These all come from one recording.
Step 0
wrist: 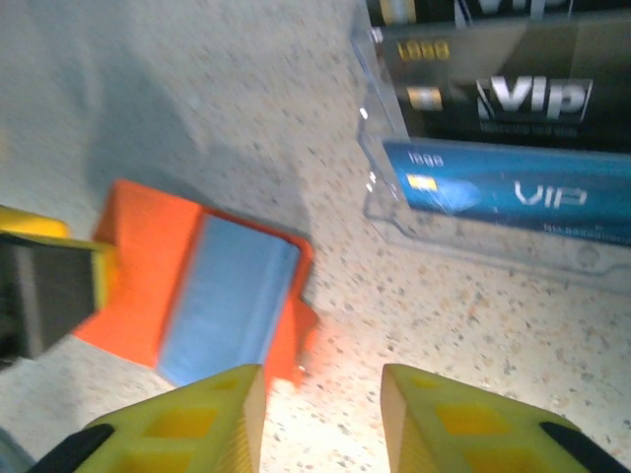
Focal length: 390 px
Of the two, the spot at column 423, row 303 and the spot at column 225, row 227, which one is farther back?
The spot at column 225, row 227.
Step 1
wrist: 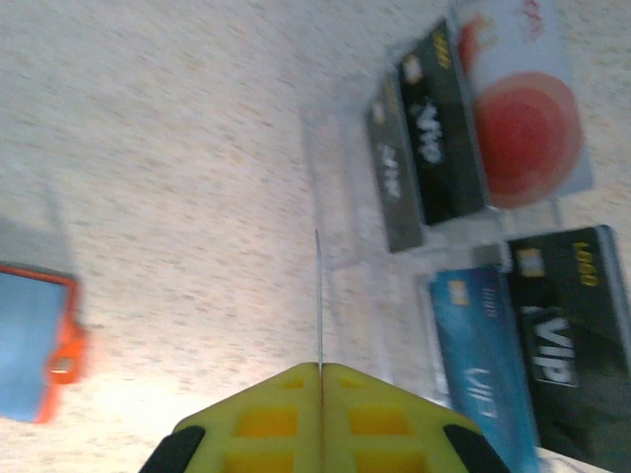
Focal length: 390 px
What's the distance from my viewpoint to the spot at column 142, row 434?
Approx. 26.0 cm.
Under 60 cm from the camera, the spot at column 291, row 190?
Yes.
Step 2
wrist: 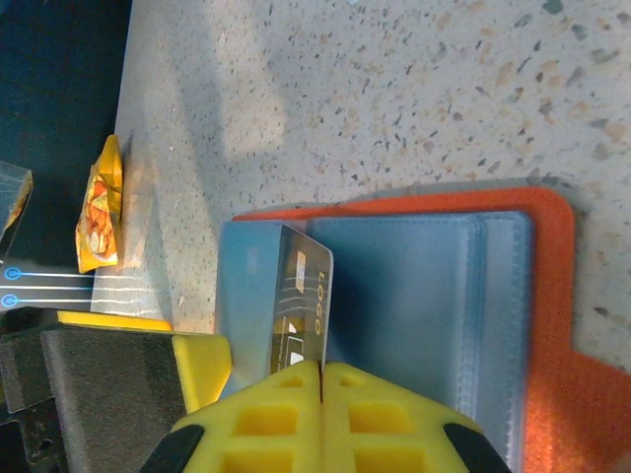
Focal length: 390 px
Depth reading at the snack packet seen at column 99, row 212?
Approx. 37.7 cm.
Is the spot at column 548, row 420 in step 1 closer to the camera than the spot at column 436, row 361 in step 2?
No.
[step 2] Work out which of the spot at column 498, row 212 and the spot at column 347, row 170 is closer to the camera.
The spot at column 498, row 212.
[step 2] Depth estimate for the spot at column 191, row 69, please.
Approx. 26.5 cm.
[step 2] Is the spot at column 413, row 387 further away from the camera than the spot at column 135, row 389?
No.
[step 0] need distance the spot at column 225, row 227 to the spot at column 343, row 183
Approx. 7.1 cm.
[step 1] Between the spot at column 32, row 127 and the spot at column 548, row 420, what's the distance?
Approx. 37.0 cm.
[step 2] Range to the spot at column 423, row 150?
Approx. 10.2 cm.
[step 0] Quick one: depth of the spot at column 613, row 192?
Approx. 11.2 cm.
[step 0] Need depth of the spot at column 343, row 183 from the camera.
Approx. 20.0 cm.
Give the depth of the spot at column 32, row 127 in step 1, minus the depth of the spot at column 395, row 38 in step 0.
17.6 cm.
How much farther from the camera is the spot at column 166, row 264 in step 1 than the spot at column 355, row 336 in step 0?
8.4 cm.
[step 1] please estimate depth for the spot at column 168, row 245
Approx. 26.8 cm.
